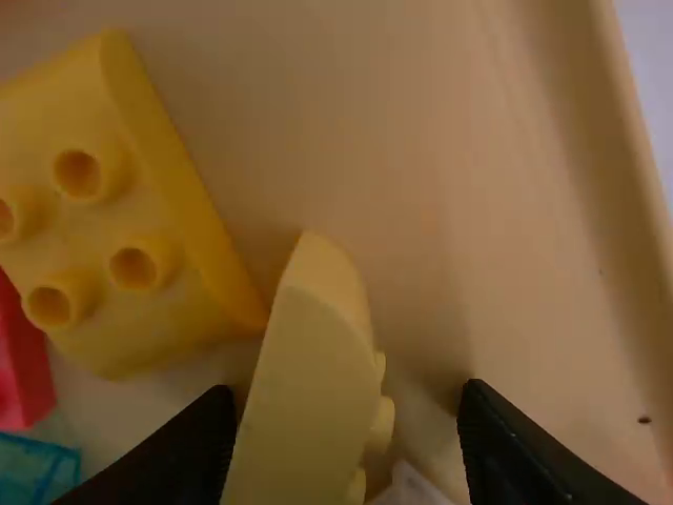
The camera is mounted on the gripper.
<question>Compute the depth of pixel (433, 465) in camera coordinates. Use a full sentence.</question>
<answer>From the look of it, pixel (433, 465) is 10 centimetres from the camera.</answer>
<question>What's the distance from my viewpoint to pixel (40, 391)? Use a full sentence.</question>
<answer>From the look of it, pixel (40, 391) is 9 centimetres from the camera.</answer>
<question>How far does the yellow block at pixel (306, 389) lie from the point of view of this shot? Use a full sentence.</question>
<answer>The yellow block at pixel (306, 389) is at a depth of 6 centimetres.</answer>
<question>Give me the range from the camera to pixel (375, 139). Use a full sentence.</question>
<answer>Relative to the camera, pixel (375, 139) sits at a depth of 8 centimetres.</answer>
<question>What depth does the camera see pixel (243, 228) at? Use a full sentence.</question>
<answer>Pixel (243, 228) appears at a camera distance of 8 centimetres.</answer>
